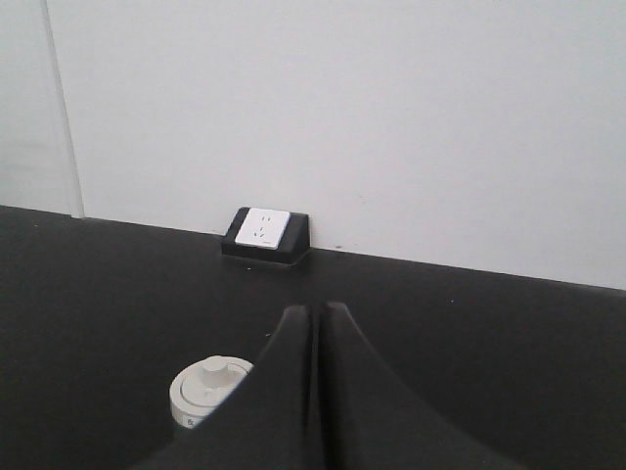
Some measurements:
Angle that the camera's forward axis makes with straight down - 68 deg
